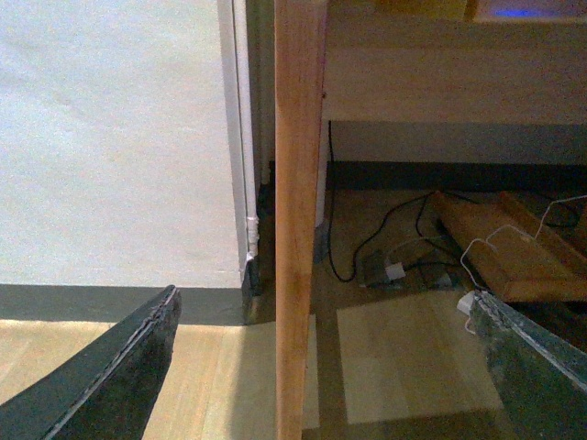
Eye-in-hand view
Question: What depth does the camera see pixel column 145, row 290 at? (in centimetres) No need to be exact.
Answer: 79 cm

Question: Tell me the distance from the viewpoint to pixel column 308, row 193. (in centimetres) No need to be exact.
Answer: 32 cm

Question: Guess how far pixel column 293, row 232 is from the lens. (in centimetres) No need to be exact.
Answer: 36 cm

Question: How far is pixel column 91, row 203 from me, looking through this camera? (in centimetres) No need to be exact.
Answer: 68 cm

